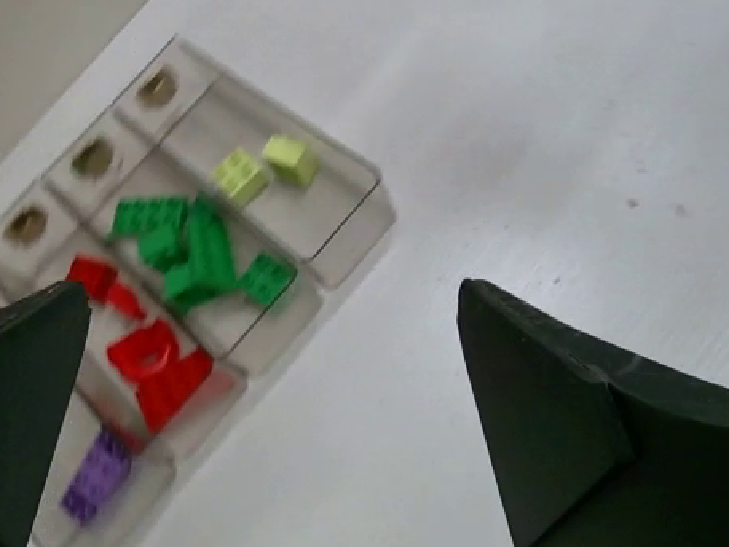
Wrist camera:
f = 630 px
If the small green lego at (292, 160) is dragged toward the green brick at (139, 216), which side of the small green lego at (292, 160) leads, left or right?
Left.

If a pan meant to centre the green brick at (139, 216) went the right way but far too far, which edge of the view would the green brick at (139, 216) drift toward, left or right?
Right.

